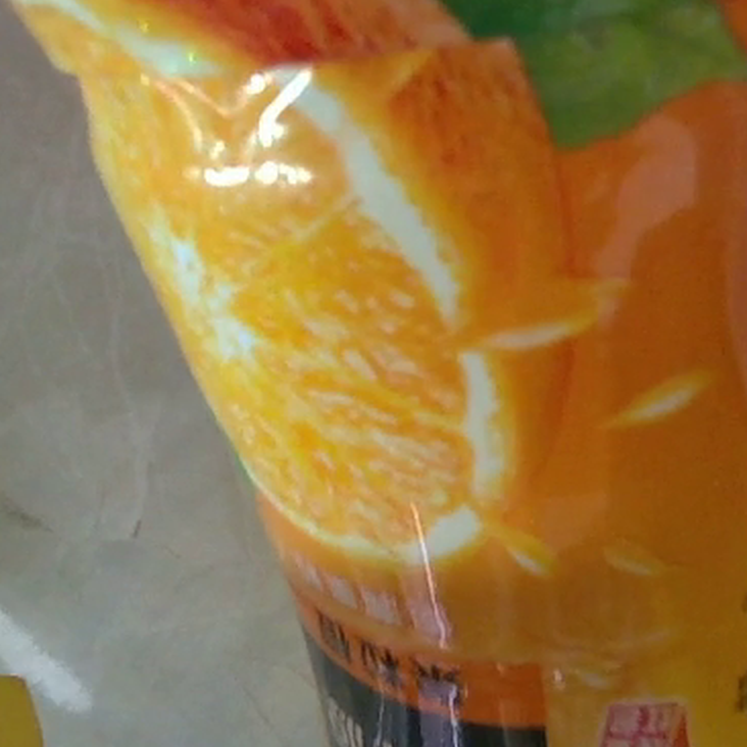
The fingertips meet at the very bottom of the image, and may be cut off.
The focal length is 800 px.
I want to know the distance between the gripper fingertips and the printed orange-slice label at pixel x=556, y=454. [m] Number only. 0.05
